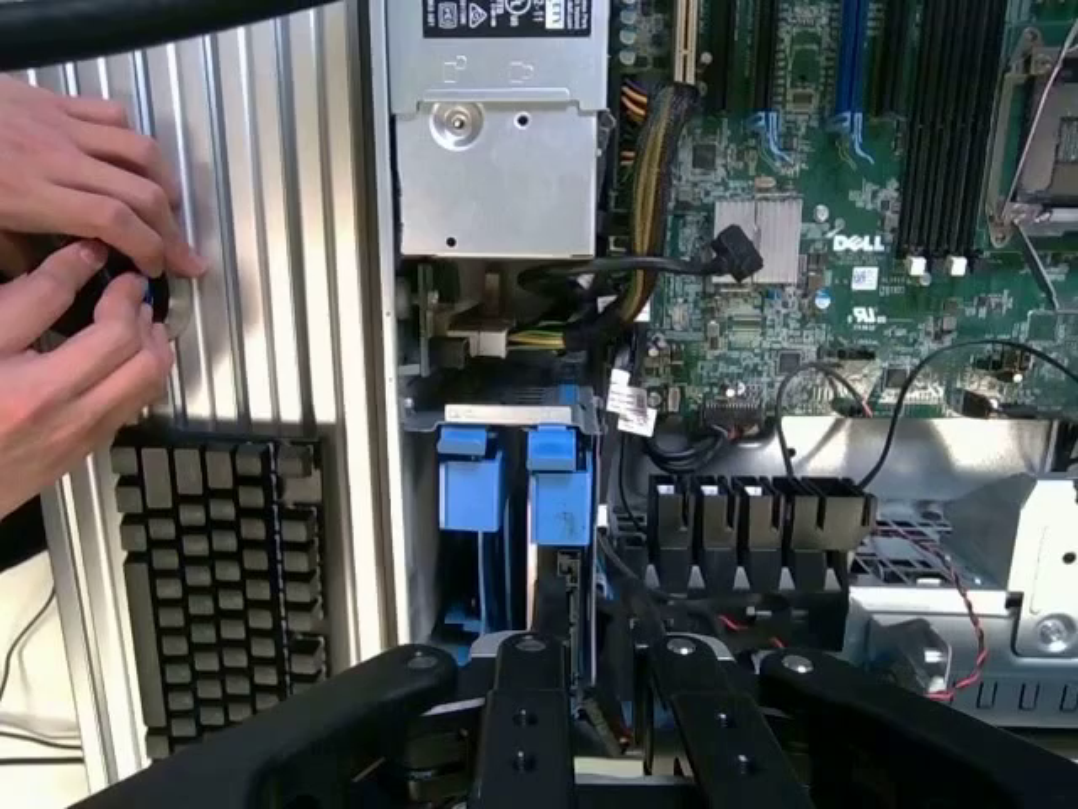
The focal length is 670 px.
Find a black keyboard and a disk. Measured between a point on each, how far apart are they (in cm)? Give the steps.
Black keyboard: pixel (221, 590), depth: about 39.3 cm
Disk: pixel (560, 486), depth: about 23.7 cm
Offset across the image: about 21.3 cm
Depth offset = 39.3 - 23.7 = 15.6 cm
Straight-line distance = sqrt(offset across the image^2 + depth offset^2) = sqrt(21.3^2 + 15.6^2) = 26.4 cm
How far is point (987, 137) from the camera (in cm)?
33.0
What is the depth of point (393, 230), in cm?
21.1
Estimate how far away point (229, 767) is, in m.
0.08
